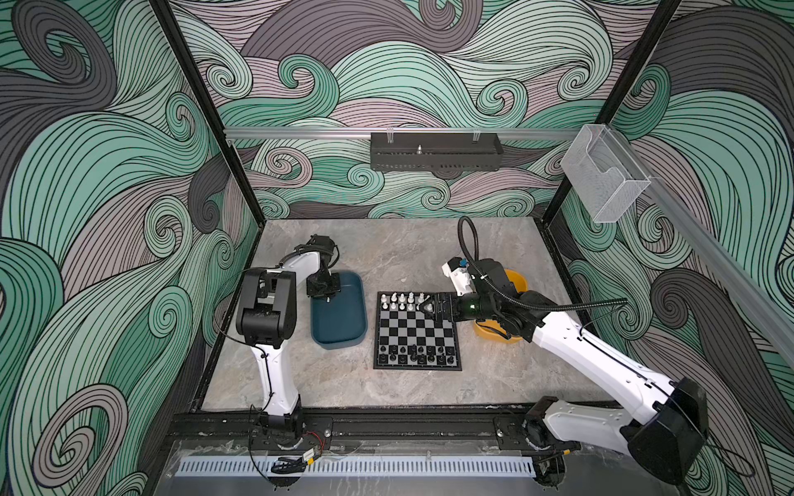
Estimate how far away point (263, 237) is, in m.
1.189
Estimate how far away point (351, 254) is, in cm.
114.5
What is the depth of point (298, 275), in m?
0.643
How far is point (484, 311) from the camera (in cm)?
62.6
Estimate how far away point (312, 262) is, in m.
0.724
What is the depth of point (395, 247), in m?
1.164
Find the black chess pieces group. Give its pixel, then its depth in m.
(417, 354), 0.861 m
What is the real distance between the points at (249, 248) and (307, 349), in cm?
53.3
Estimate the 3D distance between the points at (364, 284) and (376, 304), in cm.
9.8
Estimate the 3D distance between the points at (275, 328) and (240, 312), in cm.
7.4
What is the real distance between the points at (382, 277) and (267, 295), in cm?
52.0
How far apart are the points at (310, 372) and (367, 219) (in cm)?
64.4
